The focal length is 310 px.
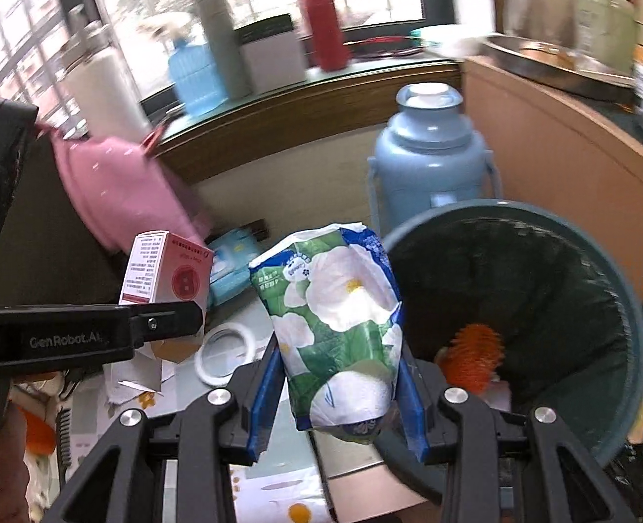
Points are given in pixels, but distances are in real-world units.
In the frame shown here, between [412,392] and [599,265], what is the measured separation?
0.265 m

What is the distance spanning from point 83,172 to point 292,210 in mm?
373

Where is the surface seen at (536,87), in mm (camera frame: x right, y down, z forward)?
(245, -204, 245)

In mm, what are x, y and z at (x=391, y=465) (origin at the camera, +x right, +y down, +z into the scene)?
(42, 127, 155)

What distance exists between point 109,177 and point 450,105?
1.462ft

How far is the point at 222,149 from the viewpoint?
43.2 cm

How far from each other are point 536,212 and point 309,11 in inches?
16.78

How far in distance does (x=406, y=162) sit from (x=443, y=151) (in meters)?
0.045

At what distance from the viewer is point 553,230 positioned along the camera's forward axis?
0.779ft

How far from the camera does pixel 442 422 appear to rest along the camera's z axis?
2.64 inches

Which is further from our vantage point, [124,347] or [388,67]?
[388,67]

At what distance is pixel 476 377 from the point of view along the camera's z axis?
0.342 m

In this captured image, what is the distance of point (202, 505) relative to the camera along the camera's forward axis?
0.041 metres

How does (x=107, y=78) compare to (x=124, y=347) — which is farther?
(x=107, y=78)

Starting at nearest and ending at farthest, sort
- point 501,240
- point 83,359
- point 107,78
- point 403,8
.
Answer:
point 83,359, point 501,240, point 107,78, point 403,8

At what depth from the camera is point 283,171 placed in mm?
500

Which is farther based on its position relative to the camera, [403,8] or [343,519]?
[403,8]

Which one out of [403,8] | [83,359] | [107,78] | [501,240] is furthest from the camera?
[403,8]

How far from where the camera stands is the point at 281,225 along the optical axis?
0.579 m

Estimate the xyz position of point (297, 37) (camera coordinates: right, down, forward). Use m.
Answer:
(-0.041, -0.331, 0.363)

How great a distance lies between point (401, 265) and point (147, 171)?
1.172 ft

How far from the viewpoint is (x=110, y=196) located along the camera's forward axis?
1.137 ft

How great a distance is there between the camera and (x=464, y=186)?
1.047 feet
